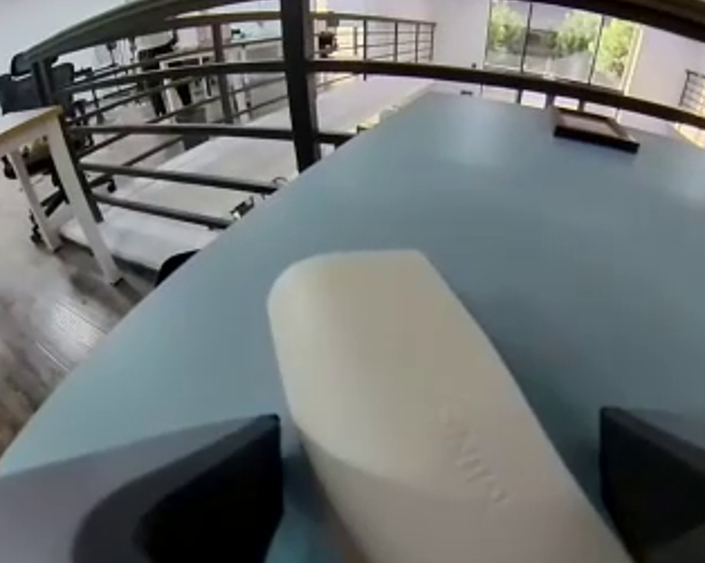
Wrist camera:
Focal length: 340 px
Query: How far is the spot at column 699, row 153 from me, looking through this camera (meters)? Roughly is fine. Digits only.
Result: 0.32
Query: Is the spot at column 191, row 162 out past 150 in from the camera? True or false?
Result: False
